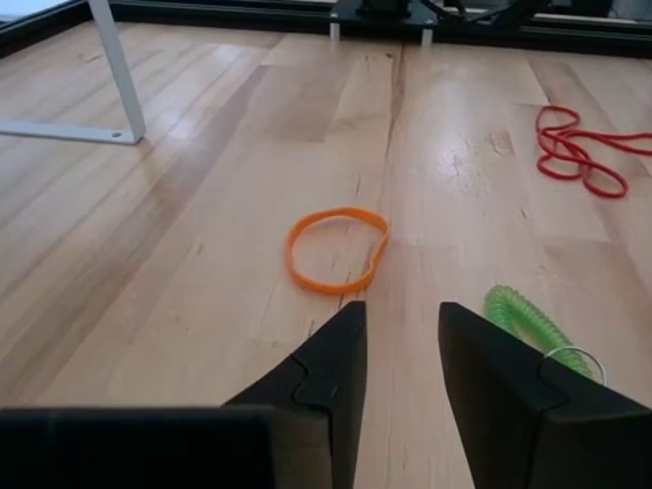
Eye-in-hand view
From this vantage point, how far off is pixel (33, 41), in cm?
49.9

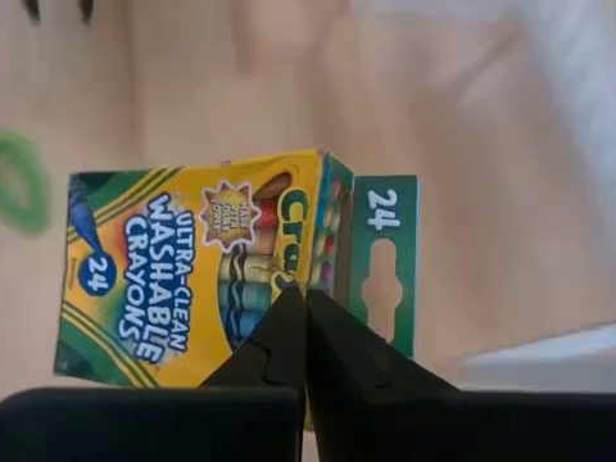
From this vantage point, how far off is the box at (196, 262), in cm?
12.1

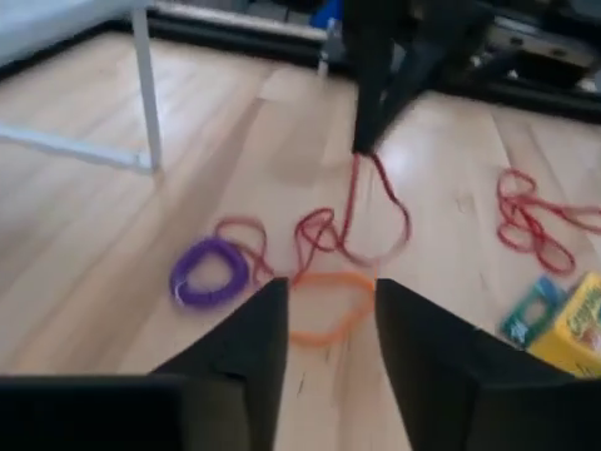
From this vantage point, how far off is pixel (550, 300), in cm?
27.1

